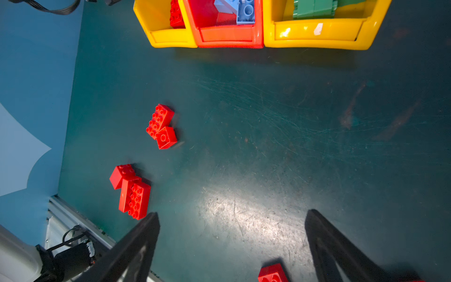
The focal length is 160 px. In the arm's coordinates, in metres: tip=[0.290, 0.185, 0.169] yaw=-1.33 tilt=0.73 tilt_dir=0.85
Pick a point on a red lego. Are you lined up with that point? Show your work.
Red lego: pixel (162, 116)
Spot straight below the gripper: (271, 179)
Gap right in the picture ≈ -0.209 m
Gap up in the picture ≈ 0.103 m
Picture right, in the arm's axes = (cos(yaw), sin(yaw)) = (cos(-1.33), sin(-1.33)) = (0.238, -0.971)
Picture up, in the arm's axes = (-sin(yaw), cos(yaw)) = (0.971, 0.238)
Move = gap right · picture right + gap up · picture up = -0.209 · (0.238, -0.971) + 0.103 · (0.971, 0.238) = (0.050, 0.227) m
Target = tip + move = (0.290, 0.185) + (0.050, 0.227) = (0.340, 0.412) m
Distance to move = √(0.050² + 0.227²) = 0.232 m
Lined up (within 0.02 m)? 0.232 ≥ 0.02, so no
